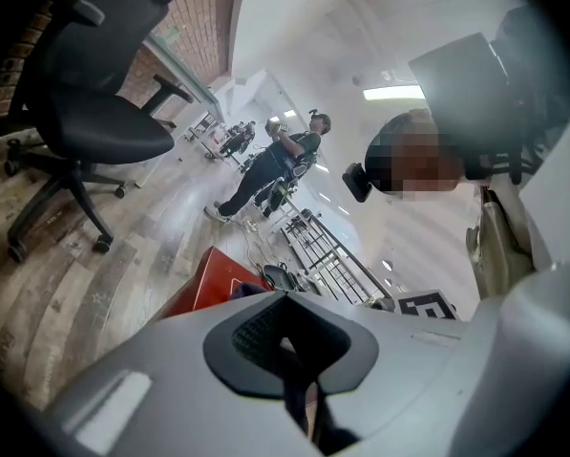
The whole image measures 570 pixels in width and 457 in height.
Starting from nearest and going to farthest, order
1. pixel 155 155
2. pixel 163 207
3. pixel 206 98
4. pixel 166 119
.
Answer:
pixel 155 155, pixel 206 98, pixel 163 207, pixel 166 119

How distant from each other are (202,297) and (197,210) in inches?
52.45

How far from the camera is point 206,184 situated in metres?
1.79

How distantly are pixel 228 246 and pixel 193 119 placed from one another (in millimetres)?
1040

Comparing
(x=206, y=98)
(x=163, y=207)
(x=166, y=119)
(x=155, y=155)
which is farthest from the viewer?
(x=166, y=119)

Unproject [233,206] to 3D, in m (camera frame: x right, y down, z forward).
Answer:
(-0.538, -0.233, 1.443)

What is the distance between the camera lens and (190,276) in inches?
27.88

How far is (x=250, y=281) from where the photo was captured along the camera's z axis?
8.22 inches

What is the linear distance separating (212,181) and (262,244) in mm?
1290

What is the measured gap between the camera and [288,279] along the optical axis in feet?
5.25

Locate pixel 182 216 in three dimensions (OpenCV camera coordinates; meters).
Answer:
(-0.788, -0.086, 0.975)

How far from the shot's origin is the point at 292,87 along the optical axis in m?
2.19

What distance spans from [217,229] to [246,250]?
0.41 metres

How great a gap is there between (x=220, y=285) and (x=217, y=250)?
0.05 m

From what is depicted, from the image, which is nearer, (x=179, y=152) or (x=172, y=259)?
(x=172, y=259)

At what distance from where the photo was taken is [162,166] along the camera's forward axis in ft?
3.55

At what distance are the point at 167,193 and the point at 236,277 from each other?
3.978 feet

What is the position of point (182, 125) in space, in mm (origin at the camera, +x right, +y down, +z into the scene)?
(-596, -593, 618)

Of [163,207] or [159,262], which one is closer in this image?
[159,262]

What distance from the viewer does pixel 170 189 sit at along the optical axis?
1012 millimetres

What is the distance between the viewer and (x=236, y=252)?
1.33m

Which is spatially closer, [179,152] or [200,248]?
[200,248]

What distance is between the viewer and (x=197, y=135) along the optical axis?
249.2cm
